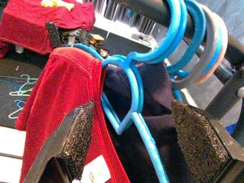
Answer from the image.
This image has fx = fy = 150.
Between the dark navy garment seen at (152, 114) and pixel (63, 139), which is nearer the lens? pixel (63, 139)
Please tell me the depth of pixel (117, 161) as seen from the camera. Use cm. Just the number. 12
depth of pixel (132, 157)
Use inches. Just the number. 5
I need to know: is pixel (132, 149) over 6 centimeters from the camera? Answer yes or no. yes
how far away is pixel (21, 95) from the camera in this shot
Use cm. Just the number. 104
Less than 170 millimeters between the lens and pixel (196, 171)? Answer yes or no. yes
